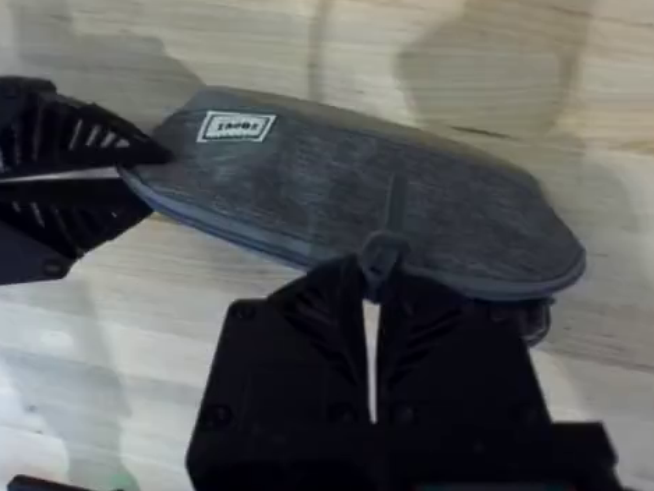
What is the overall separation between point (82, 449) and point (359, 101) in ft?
1.291

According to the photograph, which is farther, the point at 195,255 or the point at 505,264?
the point at 195,255

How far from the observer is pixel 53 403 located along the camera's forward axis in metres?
0.449

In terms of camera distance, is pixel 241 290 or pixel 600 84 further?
pixel 241 290

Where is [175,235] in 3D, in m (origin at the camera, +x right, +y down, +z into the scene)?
(-0.100, -0.007, 0.348)

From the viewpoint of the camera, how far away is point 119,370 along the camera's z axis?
0.415 meters

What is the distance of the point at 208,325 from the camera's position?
37.5 centimetres

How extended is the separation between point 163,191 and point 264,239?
0.053 metres

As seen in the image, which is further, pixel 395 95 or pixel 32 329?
pixel 32 329

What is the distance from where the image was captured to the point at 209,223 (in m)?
0.227

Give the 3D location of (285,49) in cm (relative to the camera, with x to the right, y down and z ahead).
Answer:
(-2.2, -10.7, 27.8)

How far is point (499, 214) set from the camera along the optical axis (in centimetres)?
22.5

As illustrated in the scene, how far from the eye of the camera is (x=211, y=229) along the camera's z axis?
0.227 m

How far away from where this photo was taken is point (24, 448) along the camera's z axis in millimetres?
484

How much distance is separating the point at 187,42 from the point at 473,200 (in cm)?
18.2

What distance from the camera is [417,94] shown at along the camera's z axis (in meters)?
0.271

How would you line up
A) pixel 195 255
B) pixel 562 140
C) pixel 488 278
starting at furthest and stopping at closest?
pixel 195 255, pixel 562 140, pixel 488 278

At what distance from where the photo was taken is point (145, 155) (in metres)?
0.249

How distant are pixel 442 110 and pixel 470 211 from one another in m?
0.075

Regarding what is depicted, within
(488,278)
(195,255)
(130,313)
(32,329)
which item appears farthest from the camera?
(32,329)

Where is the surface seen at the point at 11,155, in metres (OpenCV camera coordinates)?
(-0.131, -0.038, 0.224)

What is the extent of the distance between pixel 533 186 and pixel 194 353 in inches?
10.51

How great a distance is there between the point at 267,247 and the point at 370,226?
45 millimetres
